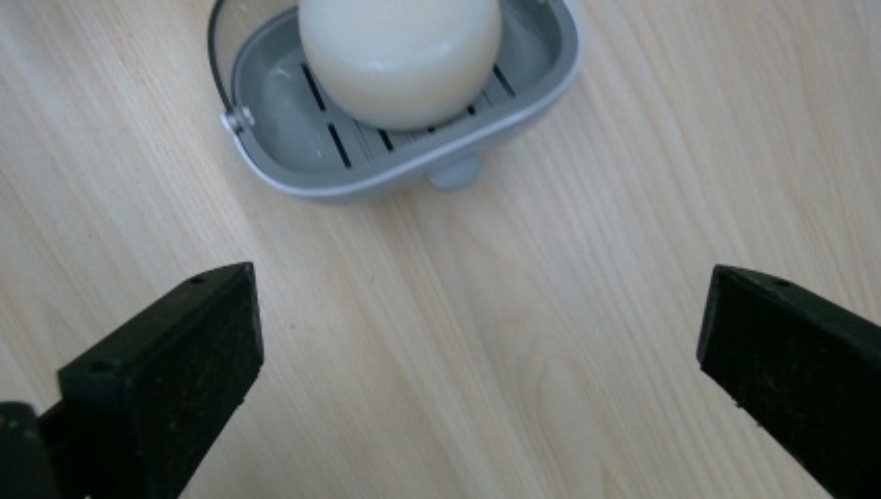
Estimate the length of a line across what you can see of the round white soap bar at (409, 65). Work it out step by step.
Actual size: about 6.4 cm
Opposite edges: (310, 65), (493, 65)
Size in the image = 493 - 310 = 183 px
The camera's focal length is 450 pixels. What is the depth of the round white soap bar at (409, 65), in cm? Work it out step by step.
Depth = focal length * actual size / size in the image = 450 * 6.4 / 183 = 15.7 cm
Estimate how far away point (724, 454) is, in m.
0.249
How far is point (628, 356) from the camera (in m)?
0.236
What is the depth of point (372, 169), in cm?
15.7
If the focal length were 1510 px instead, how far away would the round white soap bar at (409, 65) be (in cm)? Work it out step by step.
Depth = focal length * actual size / size in the image = 1510 * 6.4 / 183 = 52.8 cm
